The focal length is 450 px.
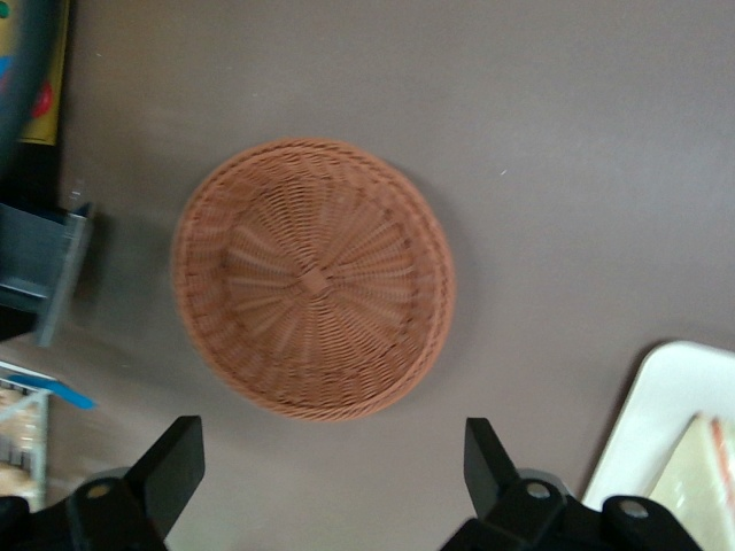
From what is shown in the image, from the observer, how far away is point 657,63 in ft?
1.291

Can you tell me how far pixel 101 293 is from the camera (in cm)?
55.1

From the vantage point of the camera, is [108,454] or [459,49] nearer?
[459,49]

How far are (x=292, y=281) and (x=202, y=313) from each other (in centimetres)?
10.4

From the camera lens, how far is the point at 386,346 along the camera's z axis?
0.486 meters

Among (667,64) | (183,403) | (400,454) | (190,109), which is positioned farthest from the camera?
(183,403)

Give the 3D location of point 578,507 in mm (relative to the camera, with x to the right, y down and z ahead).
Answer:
(50, 54, 106)

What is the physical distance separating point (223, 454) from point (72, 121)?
440 millimetres

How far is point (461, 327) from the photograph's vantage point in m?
0.484

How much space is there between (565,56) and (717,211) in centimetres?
20.3

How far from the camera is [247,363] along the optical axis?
50.2cm

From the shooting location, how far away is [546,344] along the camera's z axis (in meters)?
0.473

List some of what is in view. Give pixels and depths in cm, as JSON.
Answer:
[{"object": "sandwich", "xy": [698, 478], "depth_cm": 47.7}, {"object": "tray", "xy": [657, 396], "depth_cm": 46.1}, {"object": "basket", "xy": [312, 294], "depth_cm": 48.5}]

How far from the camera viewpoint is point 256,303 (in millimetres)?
505

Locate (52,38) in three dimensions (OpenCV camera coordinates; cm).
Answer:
(-32.5, -24.9, 45.4)

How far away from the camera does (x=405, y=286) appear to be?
1.530 feet

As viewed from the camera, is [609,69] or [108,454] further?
[108,454]

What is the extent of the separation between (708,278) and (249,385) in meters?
0.480
